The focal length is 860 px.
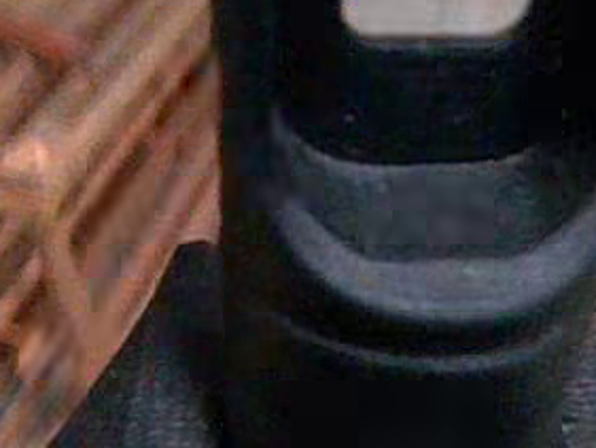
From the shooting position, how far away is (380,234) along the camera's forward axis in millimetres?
56

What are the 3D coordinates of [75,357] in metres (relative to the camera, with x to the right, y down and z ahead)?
(-0.168, 0.100, 0.635)

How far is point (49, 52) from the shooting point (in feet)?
1.967

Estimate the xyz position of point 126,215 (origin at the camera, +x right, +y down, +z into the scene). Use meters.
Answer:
(-0.166, -0.008, 0.811)

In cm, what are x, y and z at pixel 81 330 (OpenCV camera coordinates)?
(-15.8, 7.7, 61.7)

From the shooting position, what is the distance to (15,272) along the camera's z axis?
76.3 cm

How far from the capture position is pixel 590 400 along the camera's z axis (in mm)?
66

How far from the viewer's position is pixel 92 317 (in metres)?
0.628

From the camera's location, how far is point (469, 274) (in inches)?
2.18

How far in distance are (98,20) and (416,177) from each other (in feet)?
2.170

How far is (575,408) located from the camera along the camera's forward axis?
6.5 centimetres

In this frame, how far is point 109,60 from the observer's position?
61.3cm

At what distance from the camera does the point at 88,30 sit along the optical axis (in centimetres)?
66.5
